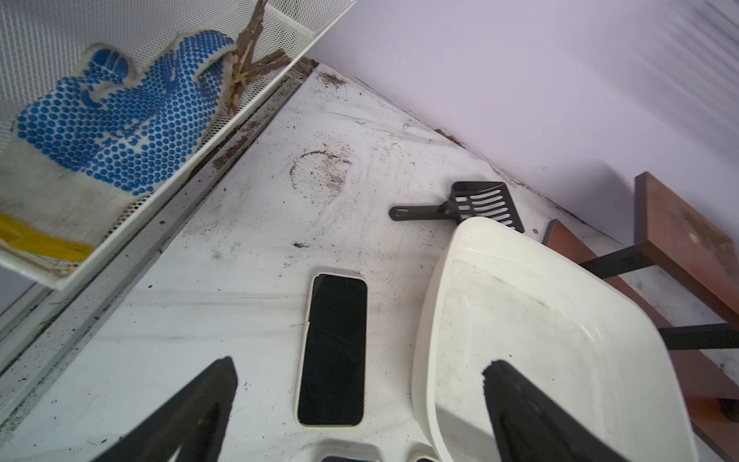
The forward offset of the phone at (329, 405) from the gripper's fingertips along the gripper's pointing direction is 101 mm.
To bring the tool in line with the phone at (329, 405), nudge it left.
